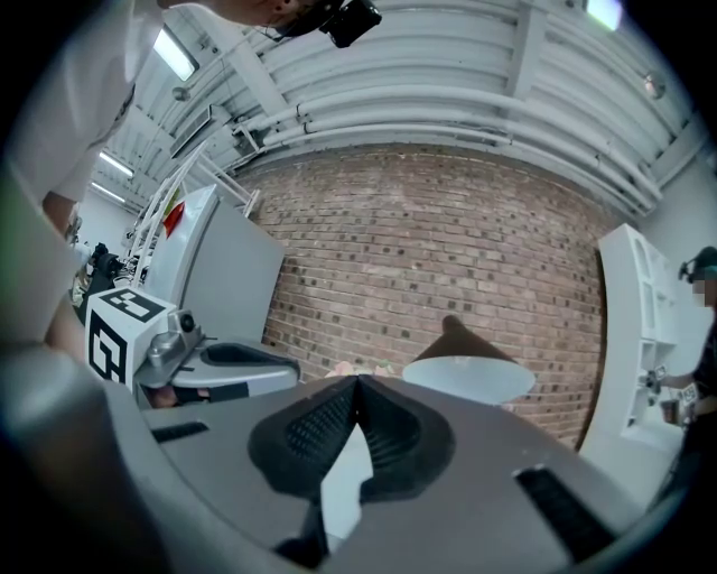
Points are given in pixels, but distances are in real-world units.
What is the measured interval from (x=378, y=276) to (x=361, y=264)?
118mm

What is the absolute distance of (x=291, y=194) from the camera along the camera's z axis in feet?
3.958

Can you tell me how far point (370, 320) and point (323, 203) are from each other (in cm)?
84.6

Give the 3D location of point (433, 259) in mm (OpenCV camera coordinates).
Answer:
(390, -138, 831)

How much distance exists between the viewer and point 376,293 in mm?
858

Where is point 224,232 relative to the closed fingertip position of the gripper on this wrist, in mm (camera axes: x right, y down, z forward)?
(-550, -277, 476)

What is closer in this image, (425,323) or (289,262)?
(425,323)

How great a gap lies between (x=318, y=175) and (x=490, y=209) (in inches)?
49.03

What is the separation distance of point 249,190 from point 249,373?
196.8 cm

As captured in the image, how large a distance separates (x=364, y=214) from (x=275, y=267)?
623 mm

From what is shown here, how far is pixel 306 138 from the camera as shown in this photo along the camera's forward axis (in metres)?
1.116

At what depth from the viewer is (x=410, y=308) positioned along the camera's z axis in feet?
2.627

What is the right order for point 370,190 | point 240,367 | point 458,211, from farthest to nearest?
point 370,190 > point 458,211 > point 240,367

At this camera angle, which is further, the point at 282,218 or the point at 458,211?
the point at 282,218

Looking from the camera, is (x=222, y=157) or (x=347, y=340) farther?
(x=222, y=157)

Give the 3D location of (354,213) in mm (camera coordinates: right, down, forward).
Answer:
(-21, -454, 1008)

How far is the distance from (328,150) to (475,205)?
1.281 metres

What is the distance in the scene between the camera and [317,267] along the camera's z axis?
3.207ft

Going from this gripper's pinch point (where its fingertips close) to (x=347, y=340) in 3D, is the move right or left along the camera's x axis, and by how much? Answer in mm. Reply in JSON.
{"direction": "left", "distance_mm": 44}

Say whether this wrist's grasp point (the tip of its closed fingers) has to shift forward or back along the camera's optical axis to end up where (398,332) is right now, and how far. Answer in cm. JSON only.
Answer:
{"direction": "forward", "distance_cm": 68.2}

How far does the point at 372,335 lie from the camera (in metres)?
0.814

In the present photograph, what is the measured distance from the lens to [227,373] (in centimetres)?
10.2

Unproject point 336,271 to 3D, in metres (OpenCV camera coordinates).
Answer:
(-0.119, -0.080, 0.939)

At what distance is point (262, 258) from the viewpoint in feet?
2.691

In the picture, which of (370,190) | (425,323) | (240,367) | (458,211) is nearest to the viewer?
(240,367)

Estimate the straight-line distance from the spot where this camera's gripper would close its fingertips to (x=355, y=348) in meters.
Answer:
0.757

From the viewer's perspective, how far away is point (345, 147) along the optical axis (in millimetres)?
1226
